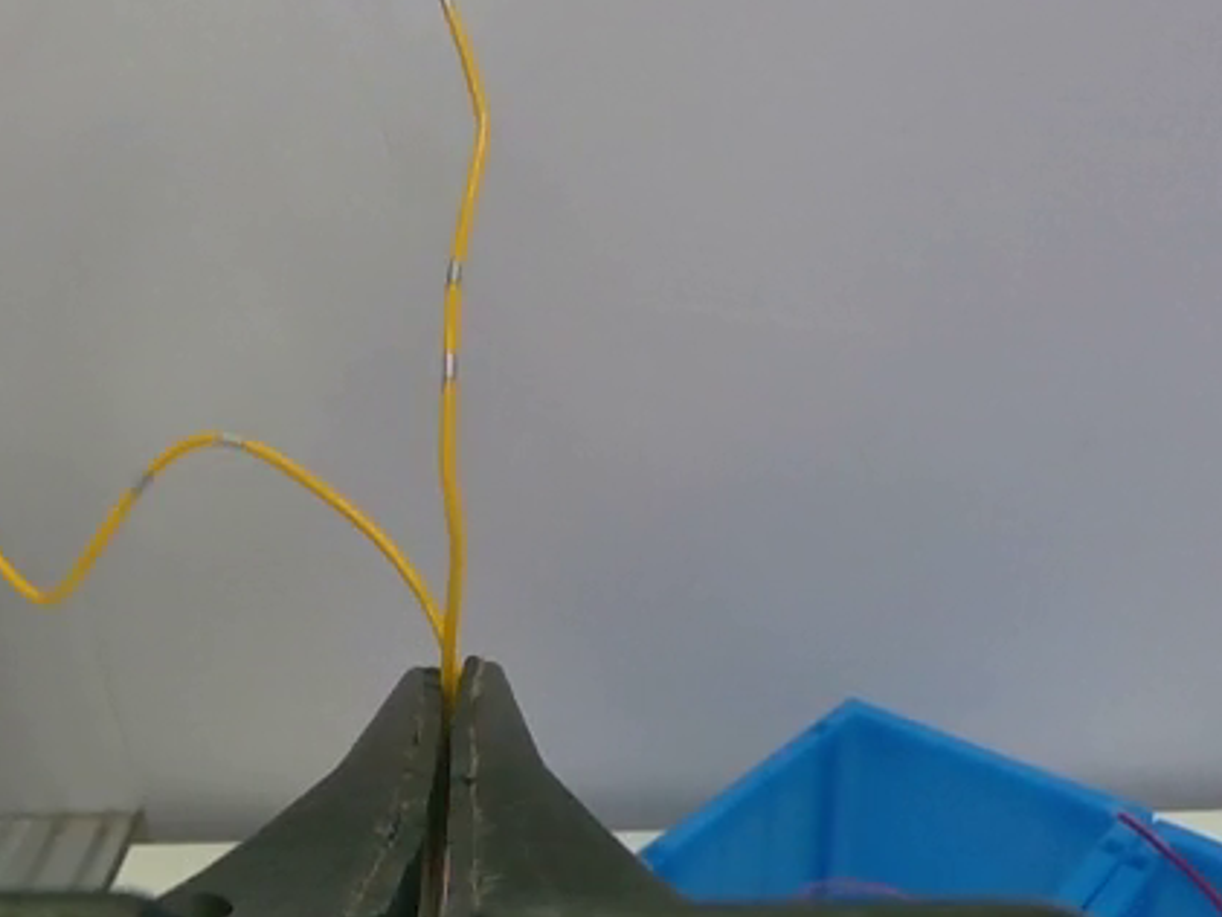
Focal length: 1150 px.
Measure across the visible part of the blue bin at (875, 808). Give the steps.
Real size ~ 18.1 cm
Opposite edges: (713, 801), (1128, 807)
Size in the image = sqrt((1128 - 713)**2 + (807 - 801)**2) = 415 px
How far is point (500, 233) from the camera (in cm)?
56.6
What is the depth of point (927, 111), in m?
0.543
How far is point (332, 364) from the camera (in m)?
0.592
